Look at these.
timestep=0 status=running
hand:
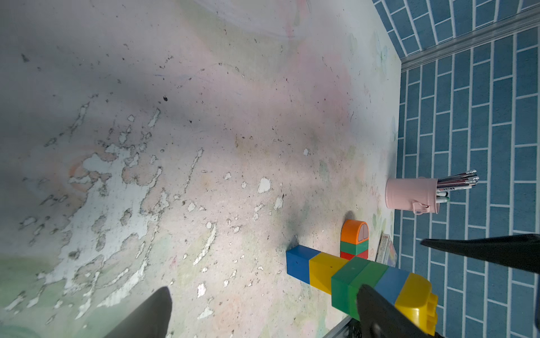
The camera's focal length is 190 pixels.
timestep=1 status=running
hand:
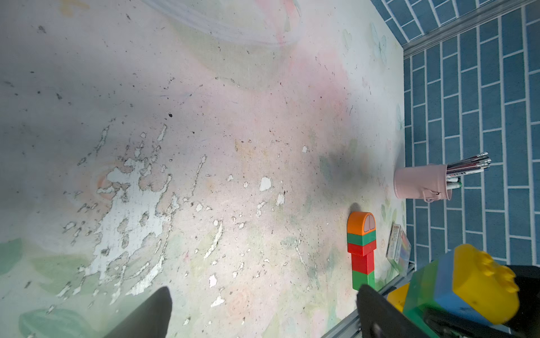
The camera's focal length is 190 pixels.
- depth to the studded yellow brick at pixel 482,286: 159 millimetres
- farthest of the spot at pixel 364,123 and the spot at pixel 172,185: The spot at pixel 364,123
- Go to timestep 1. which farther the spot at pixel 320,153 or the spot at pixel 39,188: The spot at pixel 320,153
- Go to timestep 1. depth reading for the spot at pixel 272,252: 264 millimetres
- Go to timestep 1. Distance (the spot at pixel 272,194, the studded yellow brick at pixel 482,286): 214 millimetres
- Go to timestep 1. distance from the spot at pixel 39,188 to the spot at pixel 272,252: 231 millimetres
